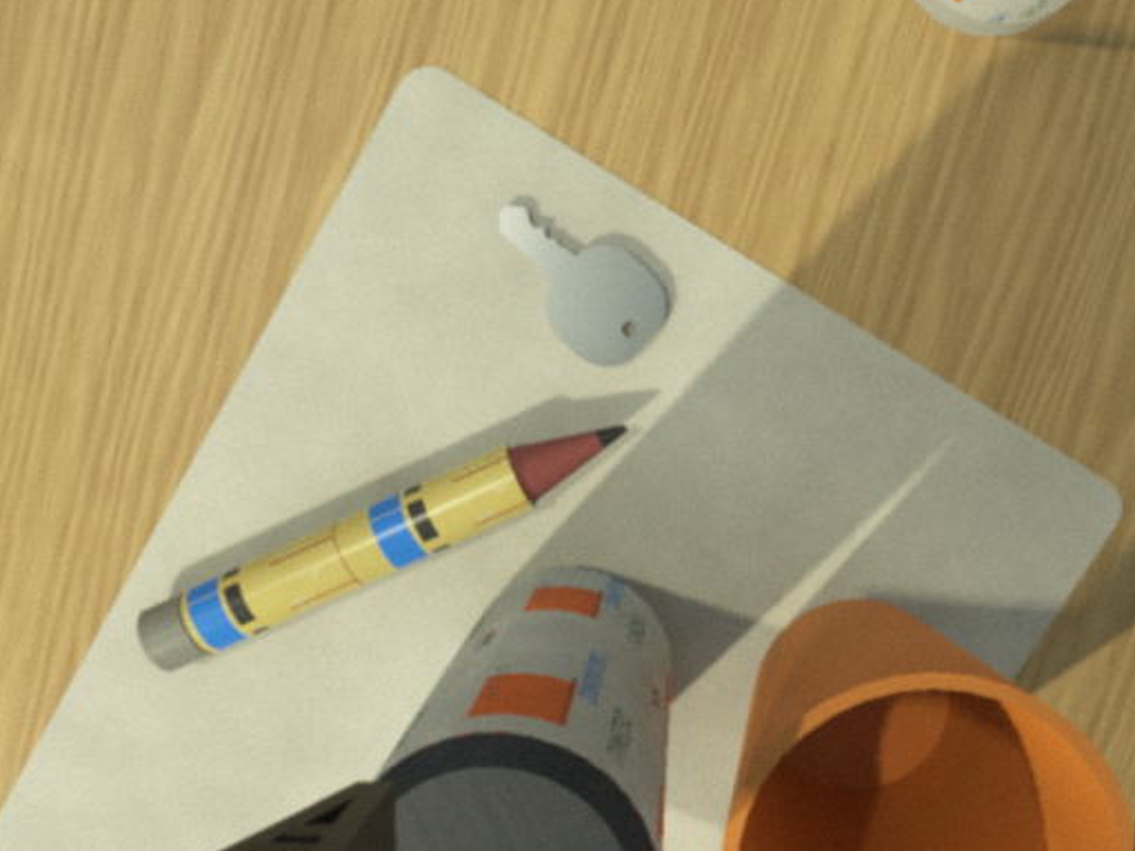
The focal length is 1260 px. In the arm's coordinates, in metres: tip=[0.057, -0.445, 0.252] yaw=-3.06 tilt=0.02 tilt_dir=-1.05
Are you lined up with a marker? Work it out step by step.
Marker: pixel (360, 547)
Spot straight below the gripper: (721, 514)
Offset right in the picture ≈ -0.089 m
Offset up in the picture ≈ -0.007 m
Picture right, in the arm's axes = (cos(yaw), sin(yaw)) = (cos(-3.06), sin(-3.06)) = (-0.997, -0.082)
Picture up, in the arm's axes = (-sin(yaw), cos(yaw)) = (0.082, -0.997)
Move = offset right × picture right + offset up × picture up = -0.089 × (-0.997, -0.082) + (-0.007) × (0.082, -0.997) = (0.088, 0.014) m
Target = tip + move = (0.057, -0.445) + (0.088, 0.014) = (0.145, -0.431) m
Distance to move = √(0.088² + 0.014²) = 0.089 m
Lined up (within 0.02 m)? 0.089 ≥ 0.02, so no
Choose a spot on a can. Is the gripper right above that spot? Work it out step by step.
Can: pixel (525, 796)
Spot straight below the gripper: (721, 514)
Offset right in the picture ≈ -0.034 m
Offset up in the picture ≈ -0.022 m
Picture right, in the arm's axes = (cos(yaw), sin(yaw)) = (cos(-3.06), sin(-3.06)) = (-0.997, -0.082)
Picture up, in the arm's axes = (-sin(yaw), cos(yaw)) = (0.082, -0.997)
Move = offset right × picture right + offset up × picture up = -0.034 × (-0.997, -0.082) + (-0.022) × (0.082, -0.997) = (0.032, 0.025) m
Target = tip + move = (0.057, -0.445) + (0.032, 0.025) = (0.089, -0.420) m
Distance to move = √(0.032² + 0.025²) = 0.041 m
Lined up (within 0.02 m)? 0.041 ≥ 0.02, so no
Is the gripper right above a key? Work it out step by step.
Key: pixel (591, 292)
Spot straight below the gripper: (721, 514)
Offset right in the picture ≈ -0.033 m
Offset up in the picture ≈ 0.057 m
Picture right, in the arm's axes = (cos(yaw), sin(yaw)) = (cos(-3.06), sin(-3.06)) = (-0.997, -0.082)
Picture up, in the arm's axes = (-sin(yaw), cos(yaw)) = (0.082, -0.997)
Move = offset right × picture right + offset up × picture up = -0.033 × (-0.997, -0.082) + 0.057 × (0.082, -0.997) = (0.038, -0.054) m
Target = tip + move = (0.057, -0.445) + (0.038, -0.054) = (0.095, -0.499) m
Distance to move = √(0.038² + (-0.054)²) = 0.066 m
Lined up (within 0.02 m)? 0.066 ≥ 0.02, so no
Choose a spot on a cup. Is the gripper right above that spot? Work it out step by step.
Cup: pixel (916, 774)
Spot straight below the gripper: (721, 514)
Offset right in the picture ≈ 0.052 m
Offset up in the picture ≈ -0.066 m
Picture right, in the arm's axes = (cos(yaw), sin(yaw)) = (cos(-3.06), sin(-3.06)) = (-0.997, -0.082)
Picture up, in the arm's axes = (-sin(yaw), cos(yaw)) = (0.082, -0.997)
Move = offset right × picture right + offset up × picture up = 0.052 × (-0.997, -0.082) + (-0.066) × (0.082, -0.997) = (-0.057, 0.062) m
Target = tip + move = (0.057, -0.445) + (-0.057, 0.062) = (0.000, -0.383) m
Distance to move = √((-0.057)² + 0.062²) = 0.084 m
Lined up (within 0.02 m)? 0.084 ≥ 0.02, so no
